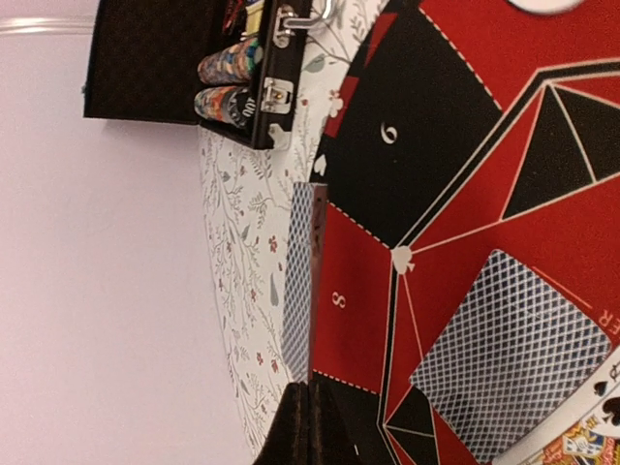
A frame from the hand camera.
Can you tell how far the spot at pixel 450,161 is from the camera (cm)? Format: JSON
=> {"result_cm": 14}
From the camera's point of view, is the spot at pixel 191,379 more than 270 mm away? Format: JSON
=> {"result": true}
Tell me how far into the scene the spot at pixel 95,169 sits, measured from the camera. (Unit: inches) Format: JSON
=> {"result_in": 18}
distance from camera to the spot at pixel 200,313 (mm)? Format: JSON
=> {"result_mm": 469}
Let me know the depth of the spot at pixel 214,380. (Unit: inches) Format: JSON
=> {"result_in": 18}
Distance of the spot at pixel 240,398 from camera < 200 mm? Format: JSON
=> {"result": false}
